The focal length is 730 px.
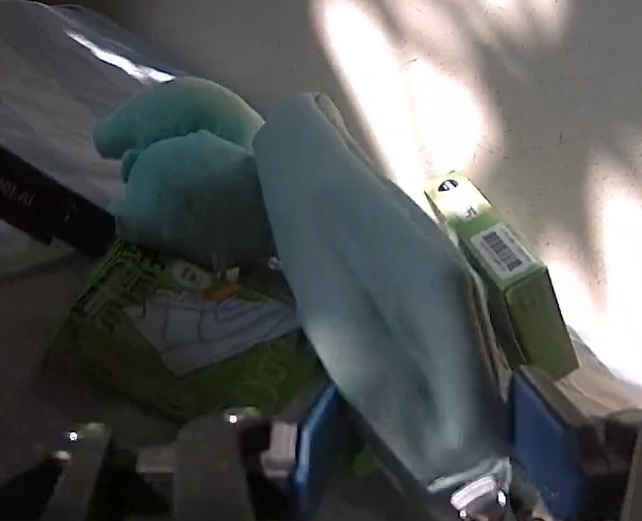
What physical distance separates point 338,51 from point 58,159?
263 mm

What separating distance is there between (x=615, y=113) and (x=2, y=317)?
15.63 inches

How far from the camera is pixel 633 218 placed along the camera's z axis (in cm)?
46.6

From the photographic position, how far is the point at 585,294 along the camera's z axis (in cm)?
49.6

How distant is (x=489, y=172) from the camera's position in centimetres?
51.7

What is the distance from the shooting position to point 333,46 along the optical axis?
569 millimetres

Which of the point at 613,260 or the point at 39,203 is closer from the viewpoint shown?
the point at 39,203

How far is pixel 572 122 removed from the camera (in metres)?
0.476

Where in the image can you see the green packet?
[169,324]

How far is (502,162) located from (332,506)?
33.2 centimetres

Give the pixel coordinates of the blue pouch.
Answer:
(373, 301)

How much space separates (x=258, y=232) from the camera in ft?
1.051

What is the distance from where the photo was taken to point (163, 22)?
66.3 cm

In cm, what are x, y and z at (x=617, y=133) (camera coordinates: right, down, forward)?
(20.0, -8.6, 46.1)

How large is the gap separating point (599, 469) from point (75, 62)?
1.757ft

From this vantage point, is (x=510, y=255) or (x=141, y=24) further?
(x=141, y=24)

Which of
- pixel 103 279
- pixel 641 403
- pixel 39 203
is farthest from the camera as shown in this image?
pixel 641 403

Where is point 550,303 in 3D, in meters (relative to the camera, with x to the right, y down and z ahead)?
(0.116, 0.022, 0.355)

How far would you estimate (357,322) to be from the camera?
0.480 feet
